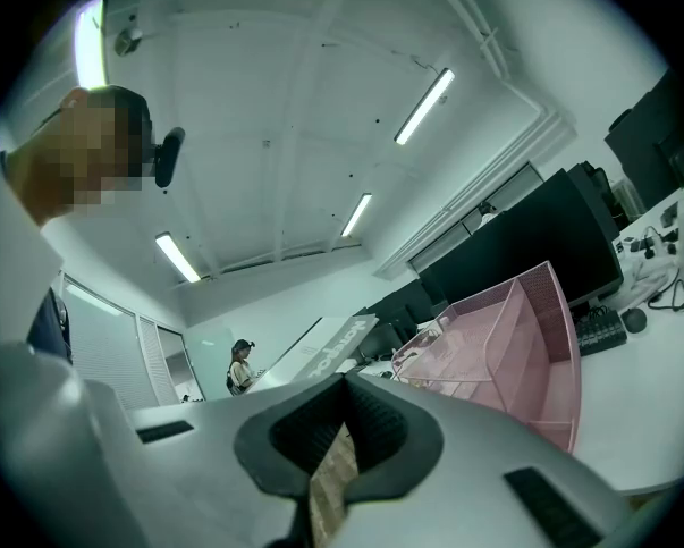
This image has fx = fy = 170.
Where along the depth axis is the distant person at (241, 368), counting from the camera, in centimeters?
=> Roughly 161.9 cm from the viewpoint.
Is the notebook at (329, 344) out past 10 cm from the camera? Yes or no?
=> Yes.
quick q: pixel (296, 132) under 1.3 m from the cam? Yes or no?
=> No.
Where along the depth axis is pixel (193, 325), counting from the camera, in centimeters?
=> Somewhere near 251.4 cm.
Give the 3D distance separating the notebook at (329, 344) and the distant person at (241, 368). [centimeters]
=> Approximately 201.0 cm.
